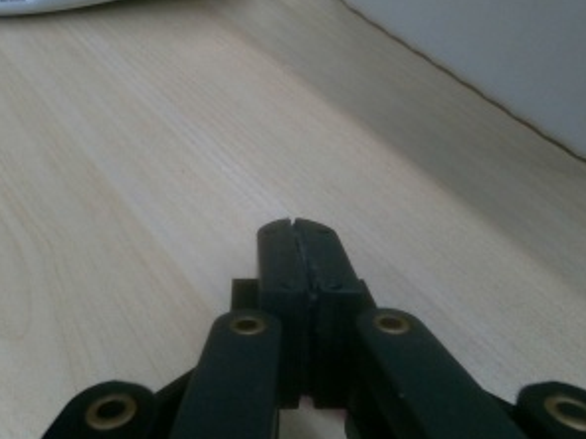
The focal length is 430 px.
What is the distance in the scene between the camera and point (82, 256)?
0.132 meters

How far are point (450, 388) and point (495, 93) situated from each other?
4.75 inches

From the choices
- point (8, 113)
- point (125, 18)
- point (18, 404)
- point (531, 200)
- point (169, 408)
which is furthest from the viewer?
point (125, 18)

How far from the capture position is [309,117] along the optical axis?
0.504 feet

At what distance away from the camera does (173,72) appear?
0.545ft

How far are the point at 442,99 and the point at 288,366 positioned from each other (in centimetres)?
11.6

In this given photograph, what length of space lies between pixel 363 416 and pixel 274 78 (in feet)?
0.415

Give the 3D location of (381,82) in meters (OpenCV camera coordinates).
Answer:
(0.031, -0.050, 0.159)

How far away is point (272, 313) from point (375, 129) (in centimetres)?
9.2

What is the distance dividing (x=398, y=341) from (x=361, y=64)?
0.405 ft

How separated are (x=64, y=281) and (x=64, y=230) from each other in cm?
1.8

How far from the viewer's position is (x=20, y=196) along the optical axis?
0.470ft

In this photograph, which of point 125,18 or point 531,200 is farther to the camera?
point 125,18

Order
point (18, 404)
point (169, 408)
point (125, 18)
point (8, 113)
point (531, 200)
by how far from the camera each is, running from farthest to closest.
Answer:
point (125, 18) > point (8, 113) > point (531, 200) > point (18, 404) > point (169, 408)

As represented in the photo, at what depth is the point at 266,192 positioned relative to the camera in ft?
0.461

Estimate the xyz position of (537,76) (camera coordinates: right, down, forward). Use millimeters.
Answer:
(72, -42, 134)

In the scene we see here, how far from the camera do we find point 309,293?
0.259ft

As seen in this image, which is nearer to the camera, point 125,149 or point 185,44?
point 125,149

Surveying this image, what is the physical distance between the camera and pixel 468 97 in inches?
6.08

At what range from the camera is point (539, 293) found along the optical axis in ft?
0.405

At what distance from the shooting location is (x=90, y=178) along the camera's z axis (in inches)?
5.72

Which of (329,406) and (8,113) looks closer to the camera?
(329,406)

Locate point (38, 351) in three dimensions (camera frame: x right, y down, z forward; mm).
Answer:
(-75, 39, 119)
